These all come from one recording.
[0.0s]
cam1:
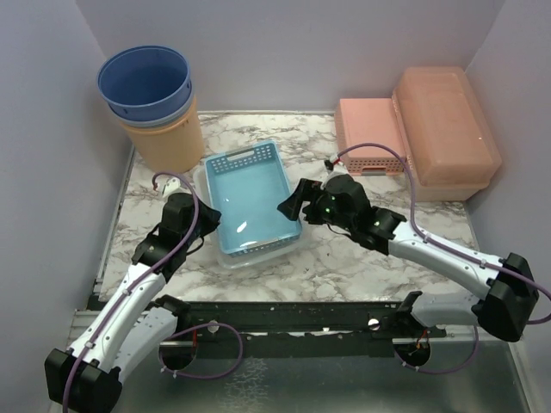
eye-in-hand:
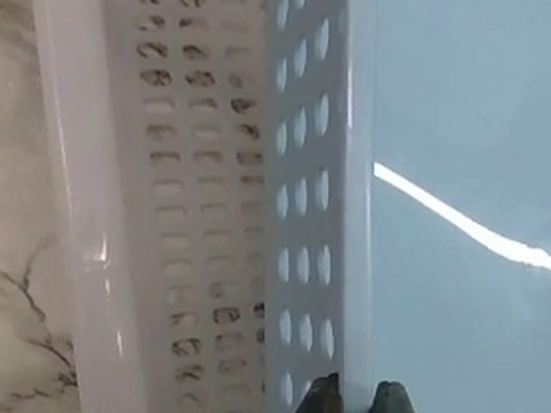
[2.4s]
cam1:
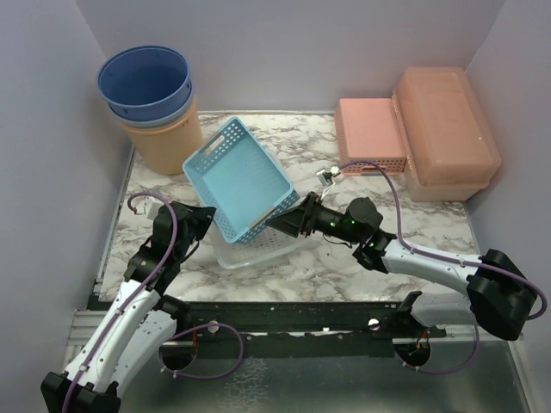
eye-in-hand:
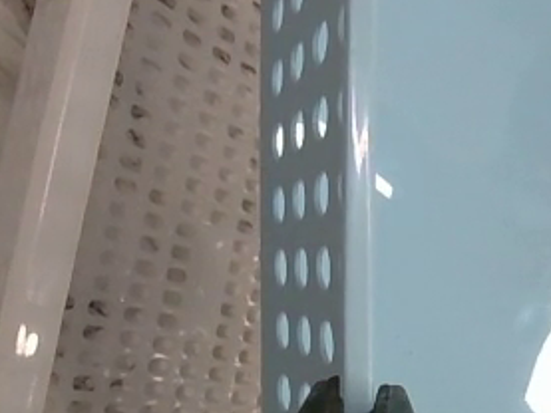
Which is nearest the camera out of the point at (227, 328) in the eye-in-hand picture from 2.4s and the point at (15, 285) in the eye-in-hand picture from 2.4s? The point at (15, 285) in the eye-in-hand picture from 2.4s.
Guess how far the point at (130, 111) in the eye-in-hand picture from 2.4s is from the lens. 32.5 cm.
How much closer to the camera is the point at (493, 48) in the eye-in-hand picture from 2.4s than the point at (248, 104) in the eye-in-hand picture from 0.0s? 7.4 cm.
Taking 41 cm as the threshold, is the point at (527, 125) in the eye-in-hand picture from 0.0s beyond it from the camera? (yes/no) No.
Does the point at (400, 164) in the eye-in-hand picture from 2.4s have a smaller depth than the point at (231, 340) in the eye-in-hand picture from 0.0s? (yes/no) Yes.
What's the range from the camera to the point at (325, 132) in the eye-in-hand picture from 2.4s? 14.9 cm.
